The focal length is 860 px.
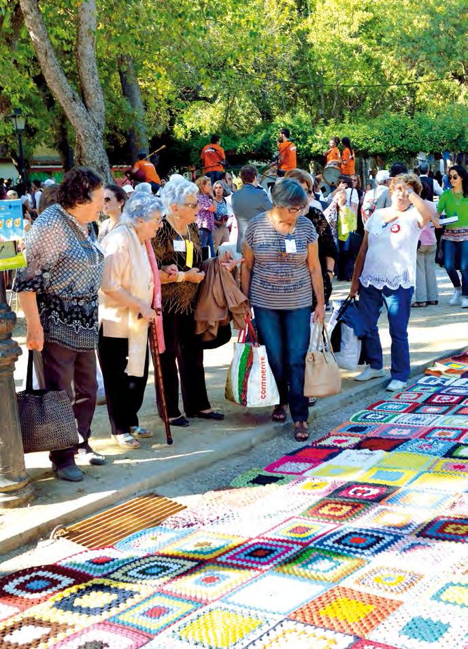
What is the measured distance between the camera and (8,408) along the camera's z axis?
4840 mm

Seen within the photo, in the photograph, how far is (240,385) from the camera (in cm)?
639

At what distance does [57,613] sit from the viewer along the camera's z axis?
3.70m

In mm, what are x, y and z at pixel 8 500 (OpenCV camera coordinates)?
(-1276, 993, 4855)

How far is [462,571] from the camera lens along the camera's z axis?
389cm

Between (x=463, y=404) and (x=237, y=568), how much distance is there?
364cm

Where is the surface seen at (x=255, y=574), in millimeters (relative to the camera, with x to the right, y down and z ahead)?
(100, 1163, 3998)

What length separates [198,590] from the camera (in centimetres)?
386

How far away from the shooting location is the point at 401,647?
3250mm

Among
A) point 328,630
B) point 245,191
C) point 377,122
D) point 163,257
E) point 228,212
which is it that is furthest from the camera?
point 377,122

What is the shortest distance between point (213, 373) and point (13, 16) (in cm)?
1322

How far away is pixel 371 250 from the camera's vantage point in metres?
7.52

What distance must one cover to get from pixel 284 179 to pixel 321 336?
1253 millimetres

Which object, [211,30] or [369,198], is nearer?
[369,198]

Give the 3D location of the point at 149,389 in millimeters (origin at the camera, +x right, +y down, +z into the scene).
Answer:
(-780, 602, 7906)

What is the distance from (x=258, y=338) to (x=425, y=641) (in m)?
3.51

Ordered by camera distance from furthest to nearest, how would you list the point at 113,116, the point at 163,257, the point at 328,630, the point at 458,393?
the point at 113,116, the point at 458,393, the point at 163,257, the point at 328,630

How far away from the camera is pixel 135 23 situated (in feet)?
58.0

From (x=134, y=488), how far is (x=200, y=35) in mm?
15515

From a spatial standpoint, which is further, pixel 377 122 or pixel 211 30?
pixel 377 122

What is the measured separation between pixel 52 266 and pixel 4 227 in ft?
1.46

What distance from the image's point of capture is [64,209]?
5.21 meters

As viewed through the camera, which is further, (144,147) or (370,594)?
(144,147)
